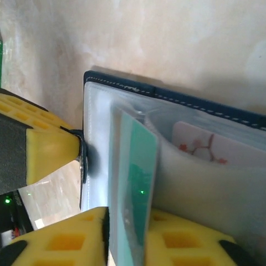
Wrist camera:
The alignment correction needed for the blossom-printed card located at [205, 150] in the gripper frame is 0.028 metres right and 0.036 metres up.
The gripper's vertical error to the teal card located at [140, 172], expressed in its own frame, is 0.025 metres up.
